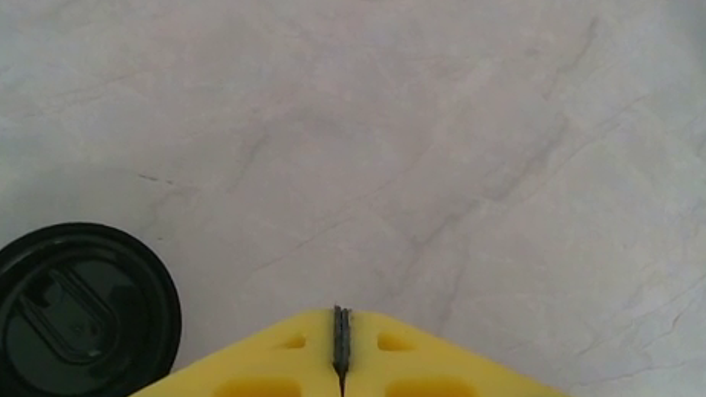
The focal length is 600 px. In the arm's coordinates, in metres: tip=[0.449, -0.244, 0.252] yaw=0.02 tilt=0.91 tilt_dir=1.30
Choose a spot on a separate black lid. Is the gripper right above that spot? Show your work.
Separate black lid: at (66, 333)
Going straight down, the gripper lands at: (185, 366)
Offset right in the picture ~ -0.055 m
Offset up in the picture ~ 0.014 m
Picture right, in the arm's axes = (cos(yaw), sin(yaw)) = (cos(0.02), sin(0.02)) = (1.000, 0.020)
Picture up, in the arm's axes = (-sin(yaw), cos(yaw)) = (-0.020, 1.000)
Move = offset right * picture right + offset up * picture up = -0.055 * (1.000, 0.020) + 0.014 * (-0.020, 1.000) = (-0.055, 0.013) m
New position = tip + move = (0.449, -0.244) + (-0.055, 0.013) = (0.394, -0.231) m
Distance to move = sqrt((-0.055)**2 + 0.013**2) = 0.057 m
Lined up (within 0.02 m)? 0.057 >= 0.02, so no
